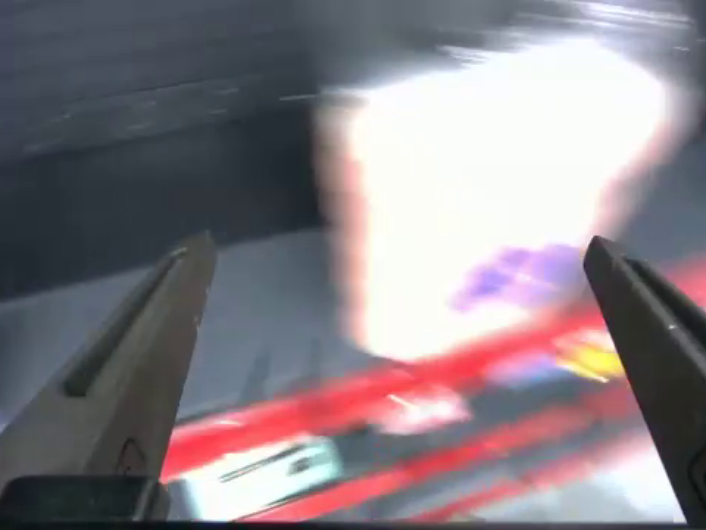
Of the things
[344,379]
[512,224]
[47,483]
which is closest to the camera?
[47,483]

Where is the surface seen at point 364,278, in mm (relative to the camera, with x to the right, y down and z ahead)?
(6, 8, 271)

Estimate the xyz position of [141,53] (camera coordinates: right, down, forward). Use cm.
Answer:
(-19.0, -19.0, 43.9)

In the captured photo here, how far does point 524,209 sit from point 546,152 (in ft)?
0.12

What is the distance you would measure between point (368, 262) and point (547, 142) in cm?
10.7

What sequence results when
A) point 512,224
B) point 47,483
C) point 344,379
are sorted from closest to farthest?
point 47,483 → point 512,224 → point 344,379

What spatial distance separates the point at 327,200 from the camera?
0.45 m

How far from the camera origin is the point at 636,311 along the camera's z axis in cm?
9.9

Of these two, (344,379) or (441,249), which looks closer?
(441,249)

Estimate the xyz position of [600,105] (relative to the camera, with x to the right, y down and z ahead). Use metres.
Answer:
(0.120, -0.077, 0.228)

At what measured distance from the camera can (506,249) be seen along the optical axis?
281 mm

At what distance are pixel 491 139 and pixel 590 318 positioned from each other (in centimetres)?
25.3

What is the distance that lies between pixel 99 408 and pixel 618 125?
0.26 m

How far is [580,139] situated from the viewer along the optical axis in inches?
9.34

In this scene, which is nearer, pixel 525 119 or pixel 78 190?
pixel 525 119

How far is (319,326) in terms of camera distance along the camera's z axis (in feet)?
1.22

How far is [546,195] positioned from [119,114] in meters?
0.41

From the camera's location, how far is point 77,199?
449mm

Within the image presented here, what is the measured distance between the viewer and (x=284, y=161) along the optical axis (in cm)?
47.4

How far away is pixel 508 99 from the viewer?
209 mm

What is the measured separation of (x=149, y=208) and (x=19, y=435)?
40.4cm

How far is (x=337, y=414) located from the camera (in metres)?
0.35

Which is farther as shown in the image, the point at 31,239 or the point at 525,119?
the point at 31,239
